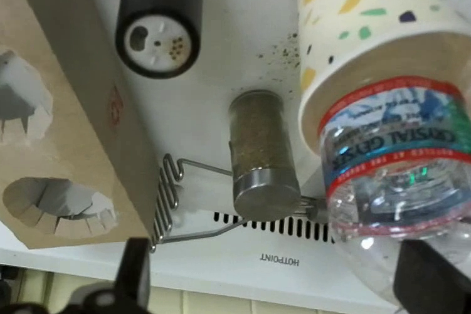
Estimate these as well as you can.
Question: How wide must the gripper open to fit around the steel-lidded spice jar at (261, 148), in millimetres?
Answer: Approx. 40 mm

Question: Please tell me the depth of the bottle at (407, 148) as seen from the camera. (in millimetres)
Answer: Approx. 167 mm

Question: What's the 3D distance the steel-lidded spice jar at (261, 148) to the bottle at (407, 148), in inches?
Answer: Approx. 5.7 in

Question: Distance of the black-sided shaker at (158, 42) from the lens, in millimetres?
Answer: Approx. 202 mm

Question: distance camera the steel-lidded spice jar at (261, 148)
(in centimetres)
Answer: Approx. 30.8 cm

